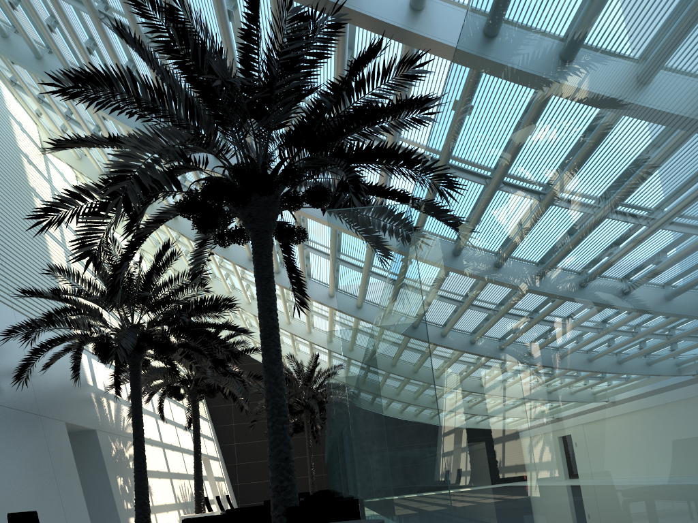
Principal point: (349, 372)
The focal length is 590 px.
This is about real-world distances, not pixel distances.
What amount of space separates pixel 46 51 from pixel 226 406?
25271 mm

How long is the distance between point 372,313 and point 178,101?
13.8 ft

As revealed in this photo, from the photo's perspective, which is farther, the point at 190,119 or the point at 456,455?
the point at 190,119

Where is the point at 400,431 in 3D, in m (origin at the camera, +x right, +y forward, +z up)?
(0.29, 3.34, -0.33)

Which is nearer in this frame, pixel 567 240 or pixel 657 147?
pixel 657 147

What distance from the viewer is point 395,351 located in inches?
135

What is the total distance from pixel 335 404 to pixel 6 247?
11612mm

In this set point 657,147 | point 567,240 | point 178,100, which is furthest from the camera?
point 178,100

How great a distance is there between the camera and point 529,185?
1.74 metres

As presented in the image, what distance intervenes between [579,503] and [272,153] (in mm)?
7312

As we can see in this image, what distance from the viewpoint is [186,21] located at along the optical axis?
6041 mm

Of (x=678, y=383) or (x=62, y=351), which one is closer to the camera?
(x=678, y=383)

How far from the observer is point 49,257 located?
55.3ft

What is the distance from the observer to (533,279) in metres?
1.78

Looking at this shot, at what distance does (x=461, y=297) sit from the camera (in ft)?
8.62

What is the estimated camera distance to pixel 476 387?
252 cm

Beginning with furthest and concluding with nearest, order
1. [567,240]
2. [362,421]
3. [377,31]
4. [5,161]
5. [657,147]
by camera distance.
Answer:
[5,161], [377,31], [362,421], [567,240], [657,147]

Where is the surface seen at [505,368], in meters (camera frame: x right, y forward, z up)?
(0.56, 2.12, 0.01)

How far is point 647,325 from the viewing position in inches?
47.4

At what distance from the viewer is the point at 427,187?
307 cm

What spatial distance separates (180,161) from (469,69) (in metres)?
5.71

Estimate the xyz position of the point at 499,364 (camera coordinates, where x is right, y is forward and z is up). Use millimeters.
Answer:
(553, 2187, 27)

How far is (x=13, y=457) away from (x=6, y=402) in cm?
115
